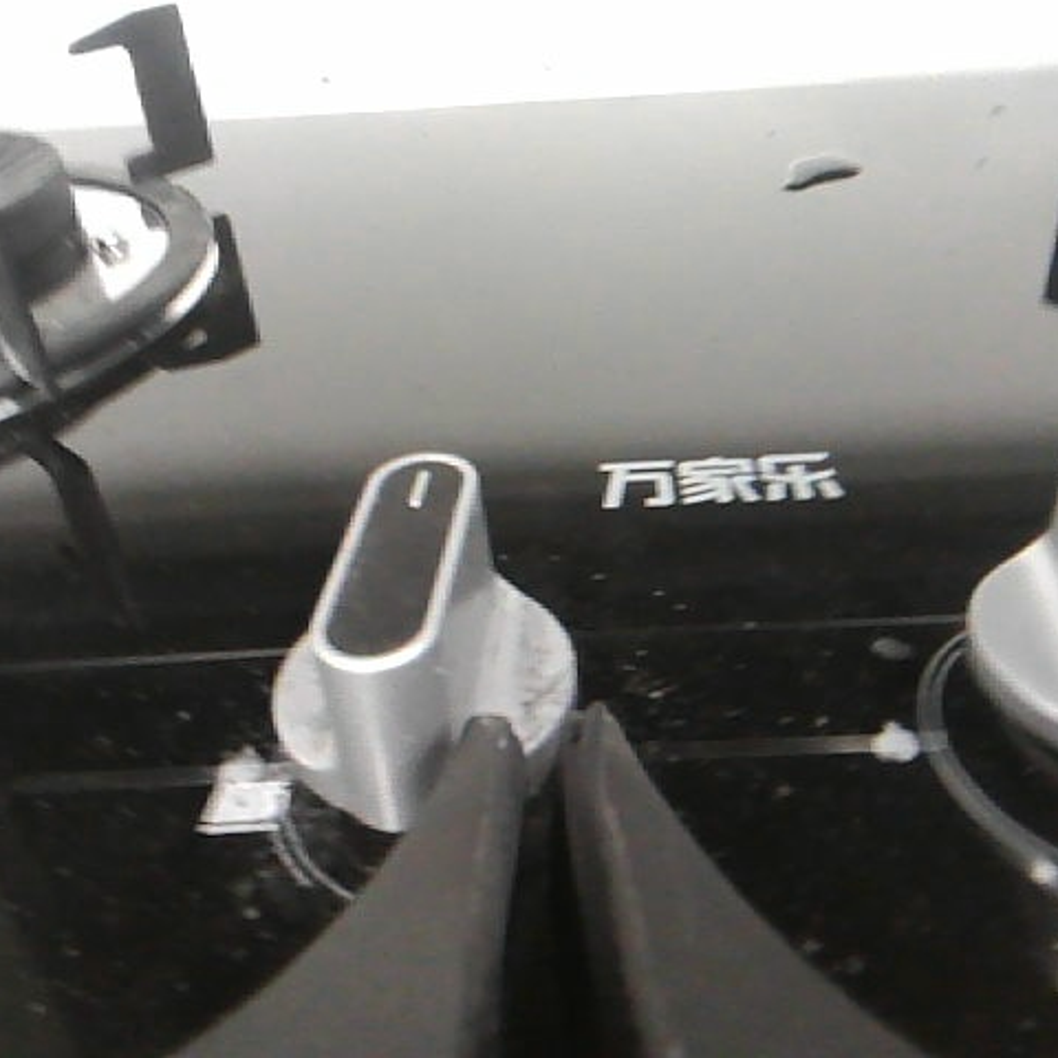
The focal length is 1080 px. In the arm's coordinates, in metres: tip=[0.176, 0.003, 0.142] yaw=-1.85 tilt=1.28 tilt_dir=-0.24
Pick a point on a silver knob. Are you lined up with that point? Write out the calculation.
Silver knob: pixel (422, 640)
Spot straight below the gripper: (539, 794)
Error right in the picture: about -0.013 m
Error up in the picture: about 0.016 m
Picture right, in the arm's axes = (cos(yaw), sin(yaw)) = (cos(-1.85), sin(-1.85)) = (-0.276, -0.961)
Picture up, in the arm's axes = (-sin(yaw), cos(yaw)) = (0.961, -0.276)
Move = error right * picture right + error up * picture up = -0.013 * (-0.276, -0.961) + 0.016 * (0.961, -0.276) = (0.019, 0.008) m
Goal = tip + move = (0.176, 0.003) + (0.019, 0.008) = (0.195, 0.011) m
Distance to move = sqrt(0.019^2 + 0.008^2) = 0.021 m
Lined up (within 0.02 m)? 0.021 >= 0.02, so no
